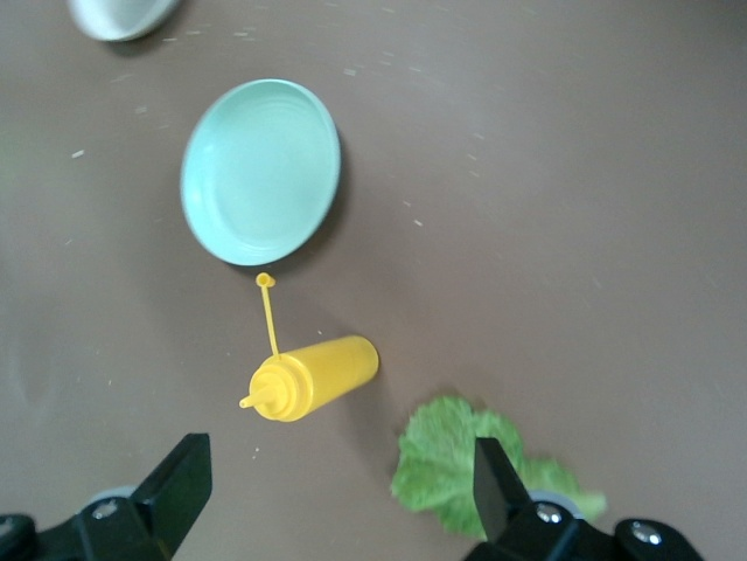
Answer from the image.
Operator: If the image is split into two equal columns numbered 0 and 1 from the right, which holds the mint green plate at [260, 168], column 0 or column 1?
Robot: column 1
Operator: Should a rope on the mint green plate at [260, 168] be pulled leftwards to centre it in the frame?
Robot: no
Operator: Horizontally speaking, is the lettuce between the yellow squeeze bottle at [299, 380] and the left edge of the image?
Robot: no
Operator: Ranked by vertical place in the image, with rank 1 nearest the top edge, which of the yellow squeeze bottle at [299, 380] or the lettuce has the higher-numbered rank?
Robot: the lettuce
Operator: If a box is put right beside the lettuce on its right-hand side in the picture, is it horizontally closer to the yellow squeeze bottle at [299, 380] than the lettuce is?
Robot: no
Operator: Does a band rising from the image's bottom edge touch the lettuce before it touches the yellow squeeze bottle at [299, 380]?
Robot: yes
